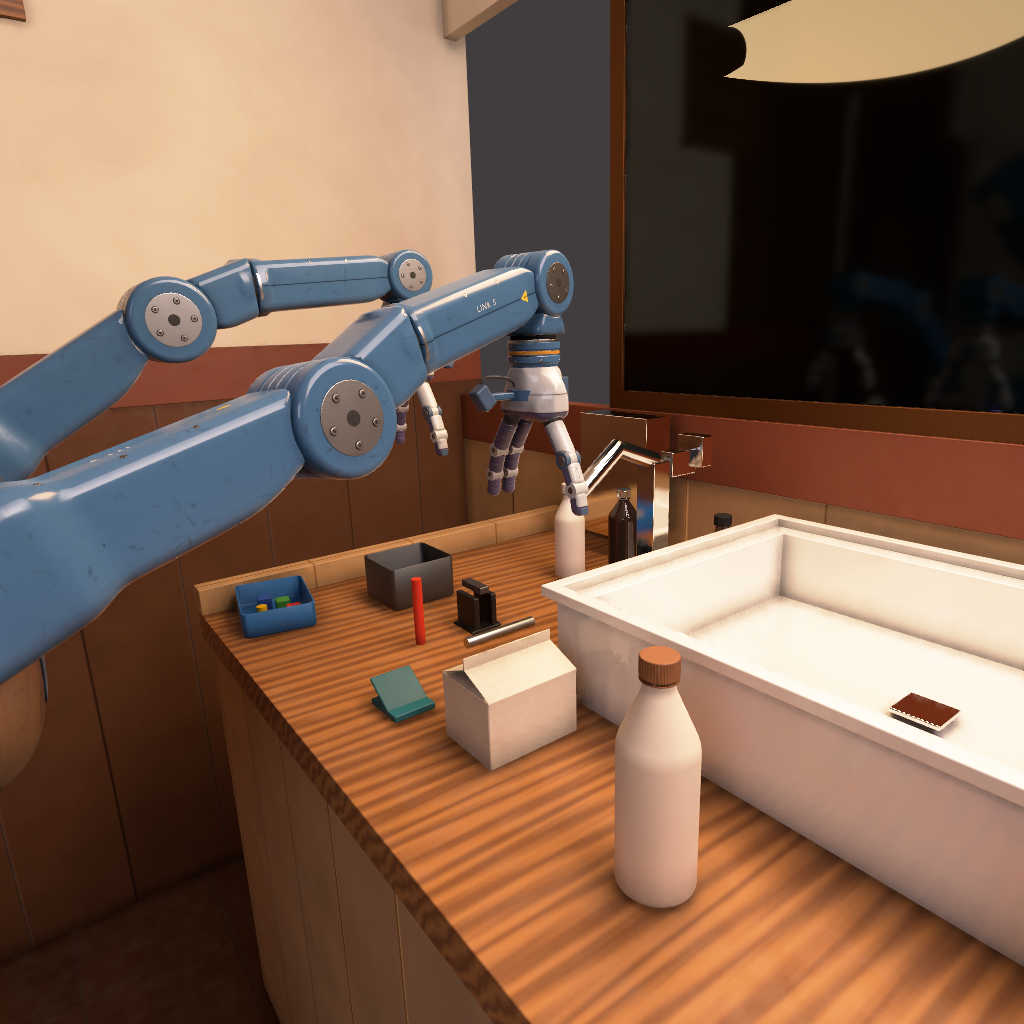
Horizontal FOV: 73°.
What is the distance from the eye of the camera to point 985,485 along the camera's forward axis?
0.96m

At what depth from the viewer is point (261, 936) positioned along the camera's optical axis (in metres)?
1.40

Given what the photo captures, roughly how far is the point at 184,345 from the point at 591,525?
0.94m

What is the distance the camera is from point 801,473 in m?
1.19

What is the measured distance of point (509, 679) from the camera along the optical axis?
0.79 metres

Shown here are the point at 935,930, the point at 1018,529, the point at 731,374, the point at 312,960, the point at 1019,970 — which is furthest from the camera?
the point at 731,374

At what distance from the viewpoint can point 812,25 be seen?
1.05 m

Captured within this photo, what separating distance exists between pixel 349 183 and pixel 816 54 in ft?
3.62

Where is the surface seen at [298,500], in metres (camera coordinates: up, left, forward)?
(0.030, 0.556, 1.788)

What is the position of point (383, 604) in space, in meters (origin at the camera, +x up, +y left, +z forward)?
(-0.171, 0.237, 1.267)

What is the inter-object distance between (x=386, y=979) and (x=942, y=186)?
1.24 m

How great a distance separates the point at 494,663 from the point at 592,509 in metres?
0.74

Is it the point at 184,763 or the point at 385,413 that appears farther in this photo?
the point at 184,763

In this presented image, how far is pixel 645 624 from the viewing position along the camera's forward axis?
0.78 m

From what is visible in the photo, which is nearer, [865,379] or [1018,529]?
[1018,529]

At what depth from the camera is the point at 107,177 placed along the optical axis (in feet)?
4.66

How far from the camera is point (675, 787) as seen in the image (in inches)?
21.69

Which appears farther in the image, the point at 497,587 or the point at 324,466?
the point at 497,587

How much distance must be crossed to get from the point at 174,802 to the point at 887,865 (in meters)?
1.70

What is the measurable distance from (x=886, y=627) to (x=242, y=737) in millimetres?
1069

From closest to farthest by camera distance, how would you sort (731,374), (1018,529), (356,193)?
(1018,529), (731,374), (356,193)

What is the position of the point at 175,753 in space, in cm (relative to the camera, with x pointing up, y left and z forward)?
(-60.4, 84.2, 171.7)

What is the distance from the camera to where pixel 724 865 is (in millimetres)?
628
